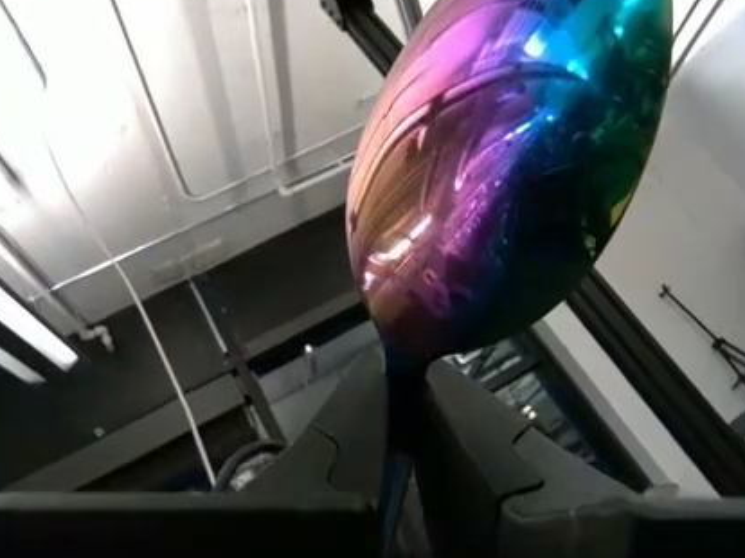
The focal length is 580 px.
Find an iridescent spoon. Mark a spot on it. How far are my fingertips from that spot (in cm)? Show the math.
Where the fingertips would meet: at (395, 375), depth ≈ 11.0 cm
Iridescent spoon: at (517, 143), depth ≈ 7.8 cm
Ahead = object depth − fingertip depth = 7.8 − 11.0 = -3.2 cm
Right of the fingertips ≈ 1.3 cm
Down from the fingertips ≈ -3.7 cm
Distance = √(ahead² + right² + down²) = √((-3.2)² + 1.3² + (-3.7)²) = 5.1 cm
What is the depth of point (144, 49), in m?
1.92
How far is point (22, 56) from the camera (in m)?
1.71
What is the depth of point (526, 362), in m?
3.62
